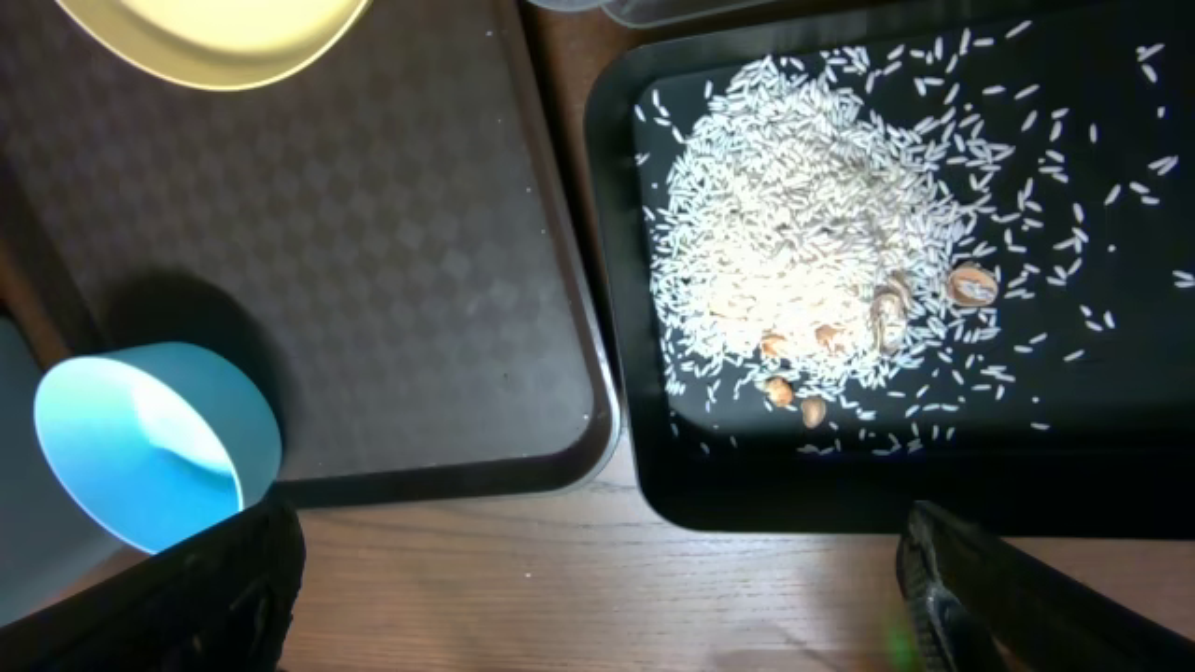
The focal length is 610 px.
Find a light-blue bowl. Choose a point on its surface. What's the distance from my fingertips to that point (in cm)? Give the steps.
Where the fingertips would meet: pixel (590, 555), depth ≈ 9.5 cm
Light-blue bowl: pixel (159, 437), depth ≈ 35.3 cm
Forward = object depth - fingertip depth = 35.3 - 9.5 = 25.8 cm
Right of the fingertips ≈ -25.4 cm
Down from the fingertips ≈ 2.7 cm
Distance = √(forward² + right² + down²) = √(25.8² + (-25.4)² + 2.7²) = 36.3 cm
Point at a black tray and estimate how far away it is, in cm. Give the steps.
Position in the image: (1085, 478)
Opposite edges: (607, 269), (1171, 269)
Span in pixels = 1171 - 607 = 564 px
True span ≈ 20.1 cm
Distance from the camera = focal length × true span / span in pixels = 610 × 20.1 / 564 = 21.7 cm
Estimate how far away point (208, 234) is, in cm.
29.7
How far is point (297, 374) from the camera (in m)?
0.316
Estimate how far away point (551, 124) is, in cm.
24.2
